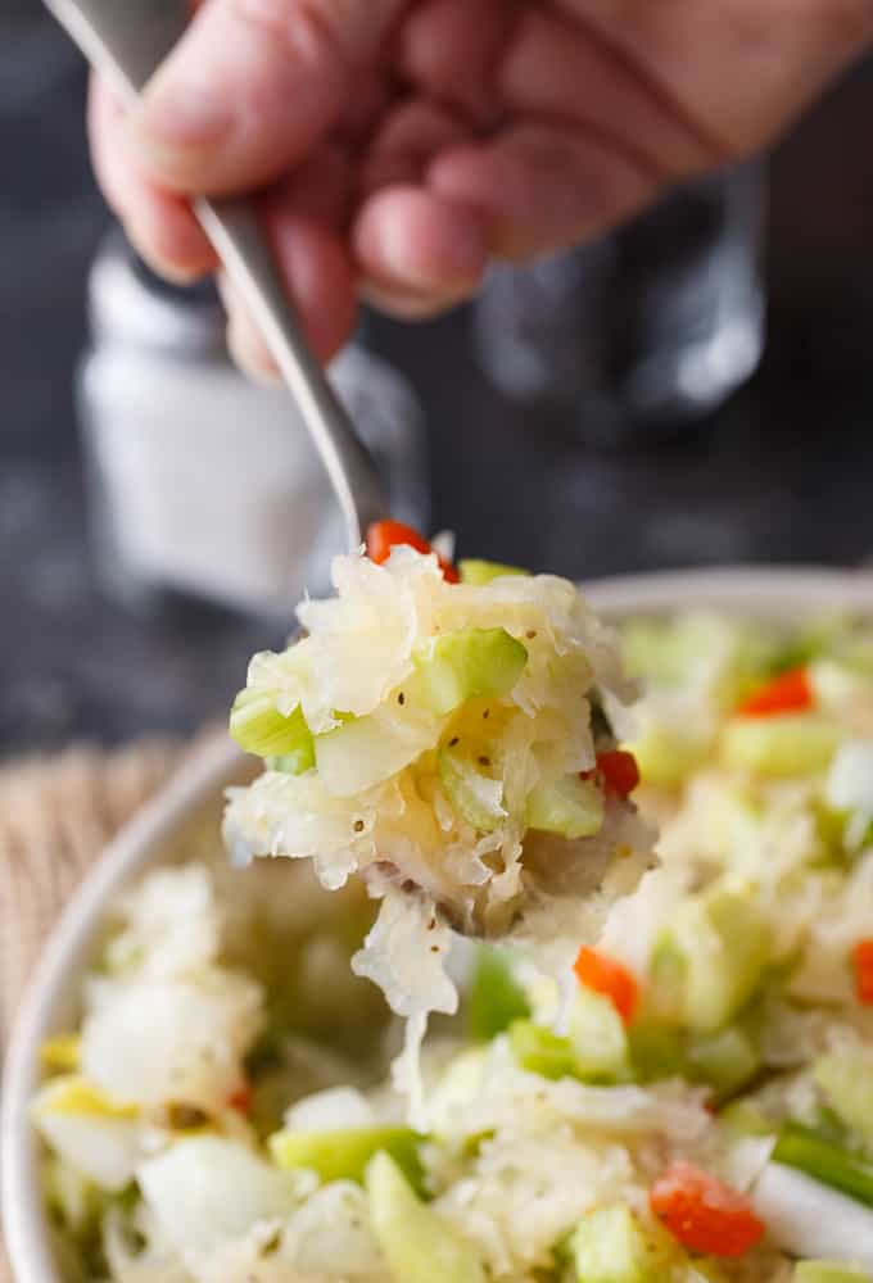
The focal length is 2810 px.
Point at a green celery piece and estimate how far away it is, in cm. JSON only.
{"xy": [349, 1152], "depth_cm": 35.4}
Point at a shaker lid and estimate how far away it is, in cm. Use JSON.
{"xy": [150, 305], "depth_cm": 52.8}
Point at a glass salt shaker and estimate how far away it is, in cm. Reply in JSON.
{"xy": [216, 453], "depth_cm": 54.3}
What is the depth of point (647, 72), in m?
0.47
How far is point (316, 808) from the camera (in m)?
0.32
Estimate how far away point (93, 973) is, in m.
0.39
